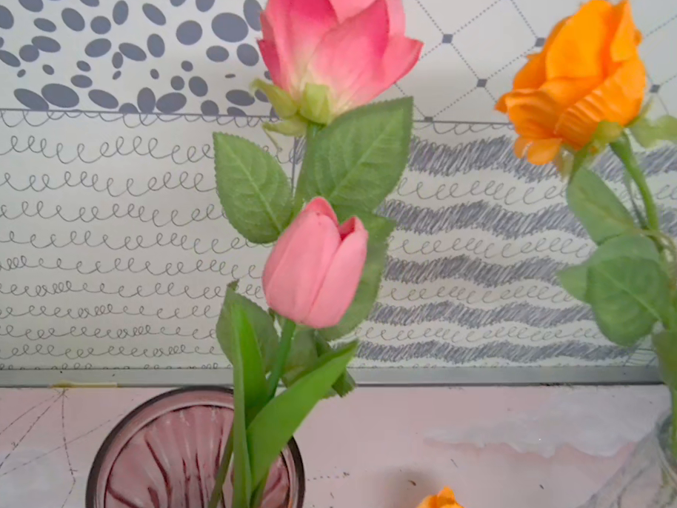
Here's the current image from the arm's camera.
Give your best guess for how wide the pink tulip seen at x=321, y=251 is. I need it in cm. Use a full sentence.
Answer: The pink tulip seen at x=321, y=251 is roughly 3 cm across.
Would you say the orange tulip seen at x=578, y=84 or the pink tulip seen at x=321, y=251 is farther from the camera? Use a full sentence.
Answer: Measured from the camera, the farther of the orange tulip seen at x=578, y=84 and the pink tulip seen at x=321, y=251 is the orange tulip.
